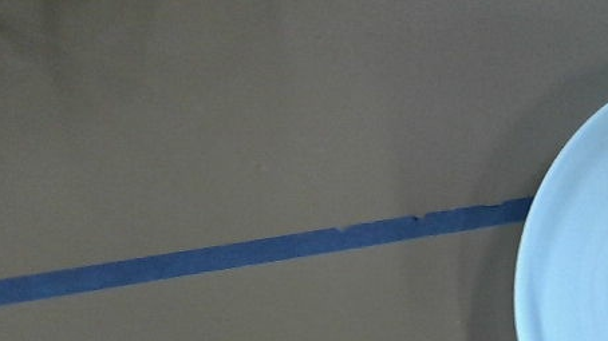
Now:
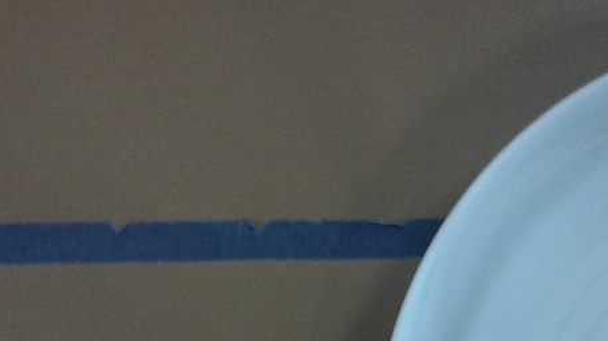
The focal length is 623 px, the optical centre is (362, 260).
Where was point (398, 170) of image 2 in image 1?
[515, 148]
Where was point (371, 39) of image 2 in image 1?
[487, 82]
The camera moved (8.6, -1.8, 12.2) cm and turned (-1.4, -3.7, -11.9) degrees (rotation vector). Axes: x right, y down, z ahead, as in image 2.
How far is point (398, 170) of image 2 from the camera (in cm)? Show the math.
Match in image 1: (515, 148)
Lens distortion: small
Without the rotation = (515, 148) rotated by (1.4, 3.7, 11.9) degrees = (581, 169)
Shift in x = 581 - 398 = 183 px
Pixels from centre = 581 - 362 = 219 px
Depth = (focal length * move right - pixels from centre * move ahead) / shift = (623 * 8.6 - 219 * 12.2) / 183 = (5357.8 - 2671.8) / 183 = 2686 / 183 = 14.7 cm
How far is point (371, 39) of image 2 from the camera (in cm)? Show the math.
Match in image 1: (487, 82)
Lens distortion: small
Without the rotation = (487, 82) rotated by (1.4, 3.7, 11.9) degrees = (567, 97)
Shift in x = 567 - 371 = 196 px
Pixels from centre = 567 - 362 = 205 px
Depth = (focal length * move right - pixels from centre * move ahead) / shift = (623 * 8.6 - 205 * 12.2) / 196 = (5357.8 - 2501) / 196 = 2856.8 / 196 = 14.6 cm
